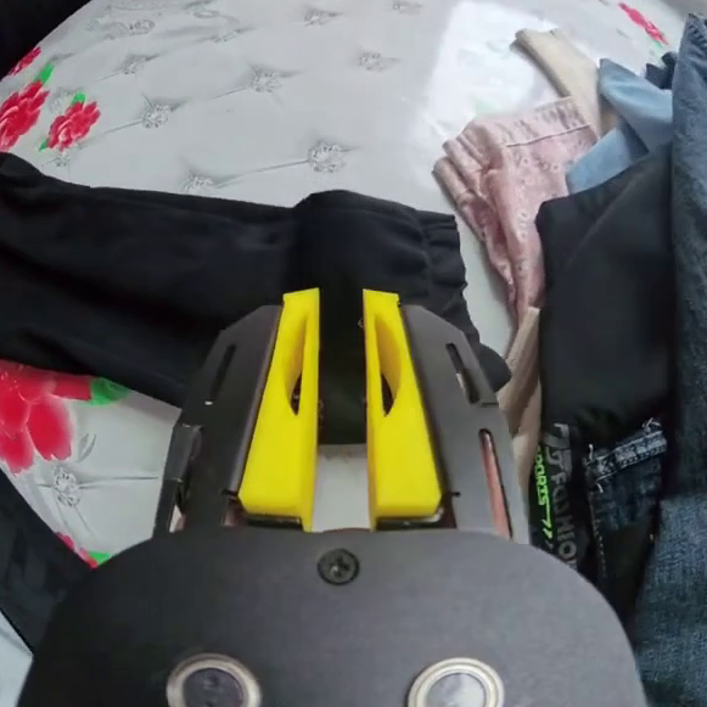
The point at (452, 296) is at a depth of 22.3 centimeters.
Relative to the camera, the point at (169, 89) sits at a depth of 26.0 centimeters.
The z-distance from the camera to the point at (104, 279) is 20.9 centimeters.
The depth of the point at (391, 21) is 28.6 centimeters.
The z-distance from the camera to the point at (134, 152) is 25.1 centimeters.
